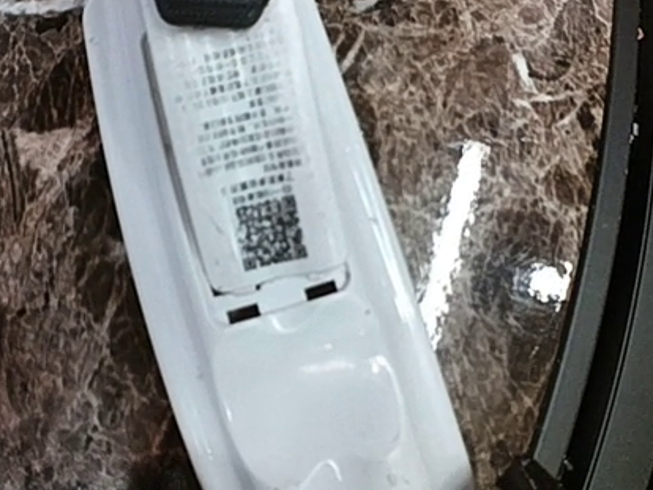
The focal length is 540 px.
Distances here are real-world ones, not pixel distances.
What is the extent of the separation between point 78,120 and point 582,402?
0.134 m

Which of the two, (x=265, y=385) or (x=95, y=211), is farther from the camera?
(x=95, y=211)

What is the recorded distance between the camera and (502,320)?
0.116m

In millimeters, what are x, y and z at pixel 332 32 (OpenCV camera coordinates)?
(1, -51, 122)

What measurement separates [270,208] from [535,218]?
6.8cm

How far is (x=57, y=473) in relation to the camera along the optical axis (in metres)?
0.097

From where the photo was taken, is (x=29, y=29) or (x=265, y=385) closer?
(x=265, y=385)

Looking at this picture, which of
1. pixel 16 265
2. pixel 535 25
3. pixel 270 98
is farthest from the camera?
pixel 535 25

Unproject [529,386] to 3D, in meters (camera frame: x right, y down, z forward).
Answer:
(0.045, 0.033, 0.114)

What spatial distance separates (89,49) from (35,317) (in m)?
0.056

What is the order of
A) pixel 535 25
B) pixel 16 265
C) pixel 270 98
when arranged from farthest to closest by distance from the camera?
pixel 535 25 → pixel 16 265 → pixel 270 98

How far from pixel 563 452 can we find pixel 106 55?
0.132m

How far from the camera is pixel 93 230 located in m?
0.107

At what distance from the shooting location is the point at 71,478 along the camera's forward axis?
9.8 cm

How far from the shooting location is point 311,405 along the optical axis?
8.7 cm

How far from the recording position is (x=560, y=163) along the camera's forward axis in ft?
0.409

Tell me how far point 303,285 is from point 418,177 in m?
0.044

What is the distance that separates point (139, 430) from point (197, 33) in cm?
7.7

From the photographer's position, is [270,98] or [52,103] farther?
[52,103]

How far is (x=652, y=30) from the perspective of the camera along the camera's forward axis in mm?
139

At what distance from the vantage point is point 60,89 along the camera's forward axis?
11.1 centimetres

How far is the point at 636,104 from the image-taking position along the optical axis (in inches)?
5.19

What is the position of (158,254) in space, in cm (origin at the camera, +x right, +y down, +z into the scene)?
(-2.9, 0.2, 9.1)
